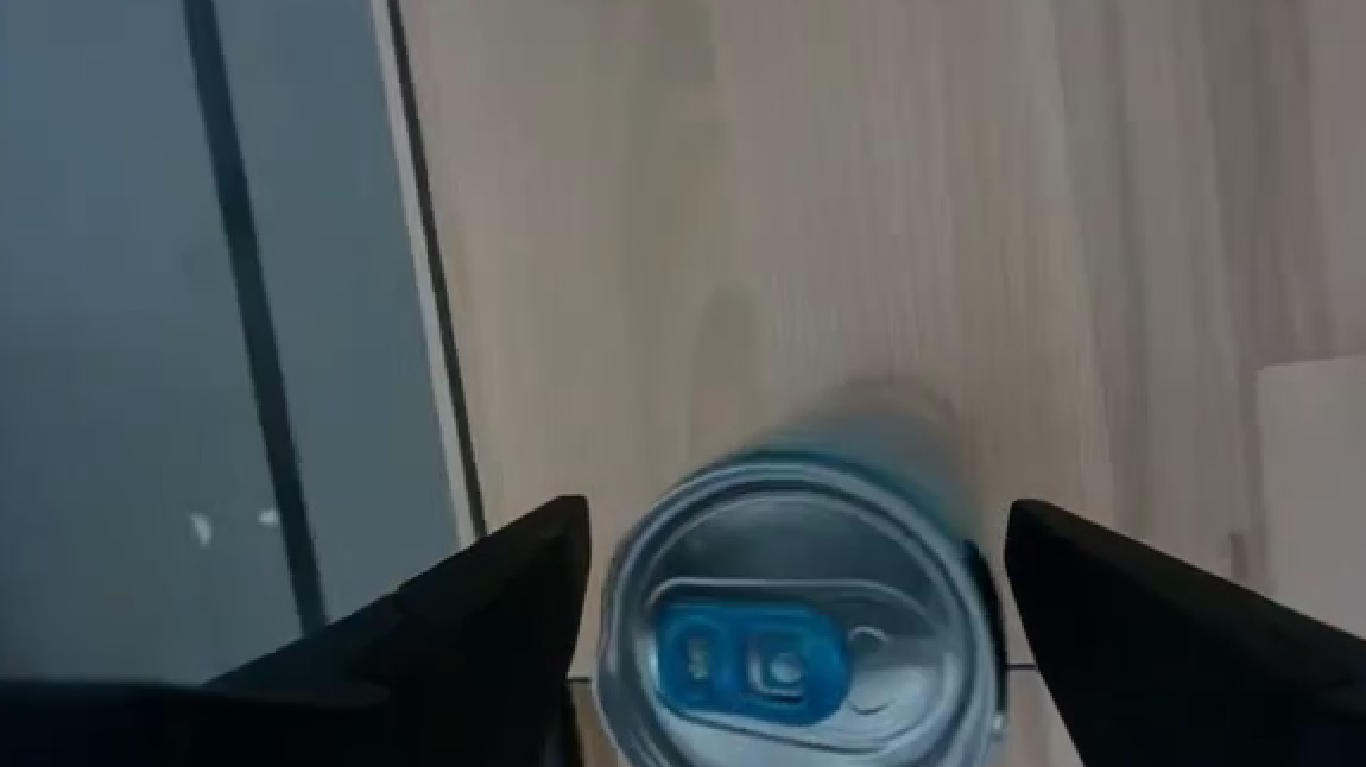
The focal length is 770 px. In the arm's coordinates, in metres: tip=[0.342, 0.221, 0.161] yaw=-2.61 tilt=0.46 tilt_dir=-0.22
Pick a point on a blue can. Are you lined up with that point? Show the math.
Blue can: at (801, 642)
Going straight down, the gripper lands at: (807, 538)
Offset right in the picture ≈ 0.005 m
Offset up in the picture ≈ -0.008 m
Picture right, in the arm's axes = (cos(yaw), sin(yaw)) = (cos(-2.61), sin(-2.61)) = (-0.862, -0.507)
Picture up, in the arm's axes = (-sin(yaw), cos(yaw)) = (0.507, -0.862)
Move = offset right × picture right + offset up × picture up = 0.005 × (-0.862, -0.507) + (-0.008) × (0.507, -0.862) = (-0.008, 0.004) m
Target = tip + move = (0.342, 0.221) + (-0.008, 0.004) = (0.334, 0.225) m
Distance to move = √((-0.008)² + 0.004²) = 0.009 m
Lined up (within 0.02 m)? 0.009 < 0.02, so yes
